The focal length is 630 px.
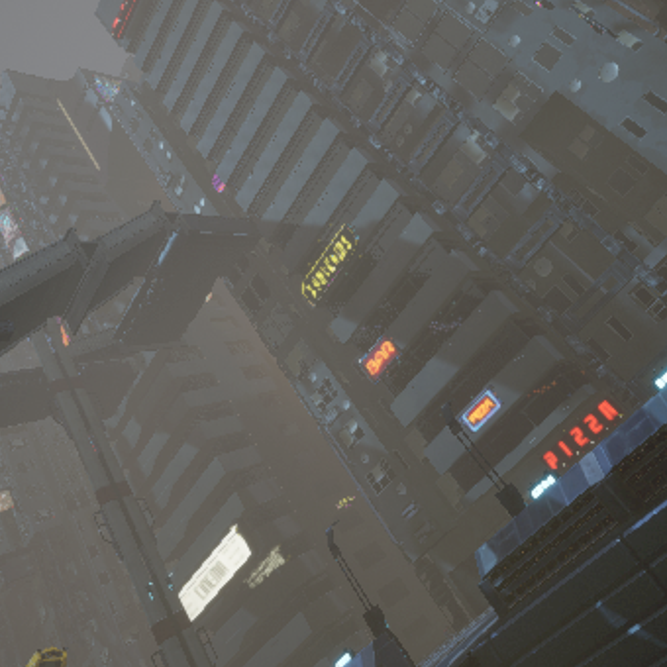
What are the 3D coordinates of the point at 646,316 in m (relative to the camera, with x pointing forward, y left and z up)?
(29.36, -14.61, 0.97)

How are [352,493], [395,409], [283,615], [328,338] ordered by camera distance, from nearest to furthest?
1. [395,409]
2. [328,338]
3. [283,615]
4. [352,493]

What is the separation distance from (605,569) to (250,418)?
37.3m

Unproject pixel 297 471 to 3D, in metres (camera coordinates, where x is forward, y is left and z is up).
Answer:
(52.53, 2.88, -10.57)

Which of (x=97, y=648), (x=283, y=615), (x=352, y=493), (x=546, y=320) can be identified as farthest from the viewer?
(x=97, y=648)

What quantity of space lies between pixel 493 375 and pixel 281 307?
16.4 meters

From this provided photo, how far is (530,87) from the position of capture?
104ft

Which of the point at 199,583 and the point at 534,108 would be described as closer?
the point at 534,108

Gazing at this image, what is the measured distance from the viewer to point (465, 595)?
3735 centimetres

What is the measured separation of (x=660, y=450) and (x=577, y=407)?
35.7 feet

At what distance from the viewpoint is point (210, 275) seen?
4388 cm

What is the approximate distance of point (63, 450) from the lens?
74.5 m

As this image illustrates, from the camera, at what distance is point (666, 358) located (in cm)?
2905

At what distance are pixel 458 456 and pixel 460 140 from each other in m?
17.2

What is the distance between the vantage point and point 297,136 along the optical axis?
38880 millimetres

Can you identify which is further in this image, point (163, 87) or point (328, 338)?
point (163, 87)

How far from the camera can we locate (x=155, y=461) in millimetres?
54345

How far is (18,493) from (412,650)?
45.5 m

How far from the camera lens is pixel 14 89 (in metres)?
68.4

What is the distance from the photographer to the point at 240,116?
4229 cm

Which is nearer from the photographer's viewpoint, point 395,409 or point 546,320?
point 546,320

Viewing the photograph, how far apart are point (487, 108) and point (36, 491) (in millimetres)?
62609

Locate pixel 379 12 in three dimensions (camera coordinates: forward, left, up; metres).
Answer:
(39.17, -3.09, 21.53)
